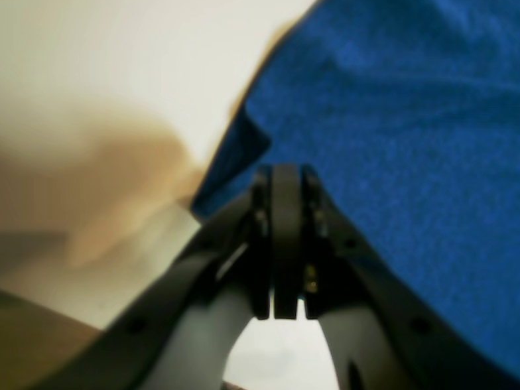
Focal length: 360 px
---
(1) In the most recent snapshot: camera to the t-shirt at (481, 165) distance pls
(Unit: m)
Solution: 0.180m from the camera.
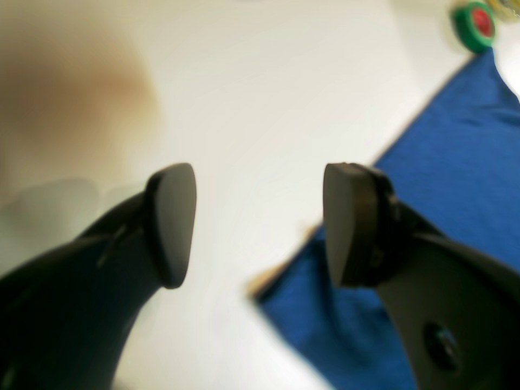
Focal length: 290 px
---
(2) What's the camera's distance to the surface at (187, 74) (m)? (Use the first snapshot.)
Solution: Around 0.176m.
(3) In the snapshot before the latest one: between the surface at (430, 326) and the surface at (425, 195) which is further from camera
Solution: My answer is the surface at (425, 195).
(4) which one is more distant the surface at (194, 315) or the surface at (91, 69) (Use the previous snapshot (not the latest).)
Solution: Probably the surface at (91, 69).
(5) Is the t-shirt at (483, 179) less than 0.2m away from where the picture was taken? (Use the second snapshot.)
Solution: No
